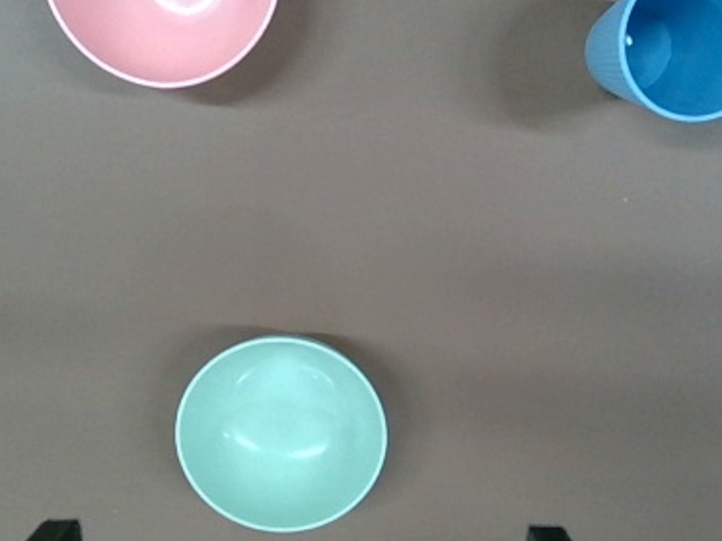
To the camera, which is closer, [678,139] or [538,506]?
[678,139]

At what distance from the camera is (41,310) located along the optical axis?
51.7cm

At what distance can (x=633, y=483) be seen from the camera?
0.55 m

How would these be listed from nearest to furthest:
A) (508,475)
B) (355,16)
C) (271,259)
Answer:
(355,16), (271,259), (508,475)

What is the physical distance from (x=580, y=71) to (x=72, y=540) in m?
0.43

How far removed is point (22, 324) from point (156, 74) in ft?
0.67

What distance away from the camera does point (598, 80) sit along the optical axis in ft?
1.56

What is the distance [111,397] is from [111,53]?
238 millimetres

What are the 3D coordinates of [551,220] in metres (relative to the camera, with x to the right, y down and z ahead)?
(0.127, -0.033, 0.502)

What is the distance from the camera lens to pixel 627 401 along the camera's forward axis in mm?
531

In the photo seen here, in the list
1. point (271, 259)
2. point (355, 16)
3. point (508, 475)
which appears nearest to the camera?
point (355, 16)

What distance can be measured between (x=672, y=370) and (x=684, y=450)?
6.3 centimetres

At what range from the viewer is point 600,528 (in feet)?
1.81

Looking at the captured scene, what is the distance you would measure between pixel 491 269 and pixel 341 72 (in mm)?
163

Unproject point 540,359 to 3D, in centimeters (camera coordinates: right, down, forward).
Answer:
(12.4, 6.1, 52.4)

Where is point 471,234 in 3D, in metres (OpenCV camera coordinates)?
(0.074, -0.024, 0.504)

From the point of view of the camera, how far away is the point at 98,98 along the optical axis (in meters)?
0.48

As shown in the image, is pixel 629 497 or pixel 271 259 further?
pixel 629 497

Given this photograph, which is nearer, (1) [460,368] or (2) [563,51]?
(2) [563,51]

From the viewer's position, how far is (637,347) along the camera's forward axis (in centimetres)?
52.1

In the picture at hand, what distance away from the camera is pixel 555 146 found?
491mm

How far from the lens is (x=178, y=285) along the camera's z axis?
1.684ft

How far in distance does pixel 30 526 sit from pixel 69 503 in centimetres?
3.7
